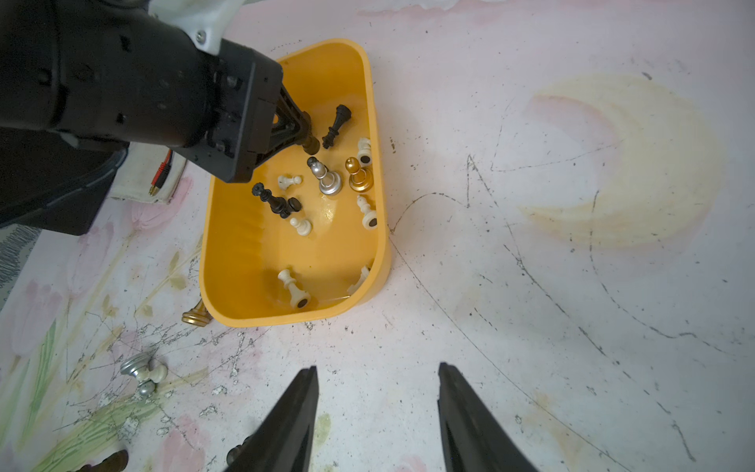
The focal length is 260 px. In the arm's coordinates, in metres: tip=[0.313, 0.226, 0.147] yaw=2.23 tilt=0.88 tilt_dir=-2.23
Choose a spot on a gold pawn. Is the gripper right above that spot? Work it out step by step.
Gold pawn: at (360, 174)
Where the gripper would land: (421, 361)
Gap right in the image: about -0.046 m
Gap up in the image: about 0.155 m
Image right, in the arm's axes = (cos(yaw), sin(yaw)) = (cos(2.23), sin(2.23)) = (-0.612, 0.790)
Image up, in the arm's axes = (-sin(yaw), cos(yaw)) = (-0.790, -0.612)
Move = gap right * image right + gap up * image up = -0.046 * (-0.612, 0.790) + 0.155 * (-0.790, -0.612) = (-0.094, -0.131) m
Target = tip + move = (0.313, 0.226) + (-0.094, -0.131) = (0.219, 0.095) m
Length of the move = sqrt((-0.094)^2 + (-0.131)^2) = 0.161 m
Lined up (within 0.02 m)? 0.161 >= 0.02, so no
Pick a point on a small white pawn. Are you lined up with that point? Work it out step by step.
Small white pawn: at (363, 207)
Where the gripper would land: (421, 361)
Gap right in the image: about -0.046 m
Gap up in the image: about 0.125 m
Image right, in the arm's axes = (cos(yaw), sin(yaw)) = (cos(2.23), sin(2.23)) = (-0.612, 0.790)
Image up, in the arm's axes = (-sin(yaw), cos(yaw)) = (-0.790, -0.612)
Move = gap right * image right + gap up * image up = -0.046 * (-0.612, 0.790) + 0.125 * (-0.790, -0.612) = (-0.071, -0.113) m
Target = tip + move = (0.313, 0.226) + (-0.071, -0.113) = (0.242, 0.113) m
Length of the move = sqrt((-0.071)^2 + (-0.113)^2) = 0.133 m
Lined up (within 0.02 m)? 0.133 >= 0.02, so no
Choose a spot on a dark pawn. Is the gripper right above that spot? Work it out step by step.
Dark pawn: at (342, 112)
Where the gripper would land: (421, 361)
Gap right in the image: about -0.069 m
Gap up in the image: about 0.232 m
Image right, in the arm's axes = (cos(yaw), sin(yaw)) = (cos(2.23), sin(2.23)) = (-0.612, 0.790)
Image up, in the arm's axes = (-sin(yaw), cos(yaw)) = (-0.790, -0.612)
Move = gap right * image right + gap up * image up = -0.069 * (-0.612, 0.790) + 0.232 * (-0.790, -0.612) = (-0.141, -0.196) m
Target = tip + move = (0.313, 0.226) + (-0.141, -0.196) = (0.172, 0.030) m
Length of the move = sqrt((-0.141)^2 + (-0.196)^2) = 0.241 m
Lined up (within 0.02 m)? 0.241 >= 0.02, so no
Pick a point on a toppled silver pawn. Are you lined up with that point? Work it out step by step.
Toppled silver pawn: at (135, 367)
Where the gripper would land: (421, 361)
Gap right in the image: about -0.293 m
Gap up in the image: about -0.013 m
Image right, in the arm's axes = (cos(yaw), sin(yaw)) = (cos(2.23), sin(2.23)) = (-0.612, 0.790)
Image up, in the arm's axes = (-sin(yaw), cos(yaw)) = (-0.790, -0.612)
Move = gap right * image right + gap up * image up = -0.293 * (-0.612, 0.790) + (-0.013) * (-0.790, -0.612) = (0.190, -0.224) m
Target = tip + move = (0.313, 0.226) + (0.190, -0.224) = (0.503, 0.002) m
Length of the move = sqrt(0.190^2 + (-0.224)^2) = 0.294 m
Lined up (within 0.02 m)? 0.294 >= 0.02, so no
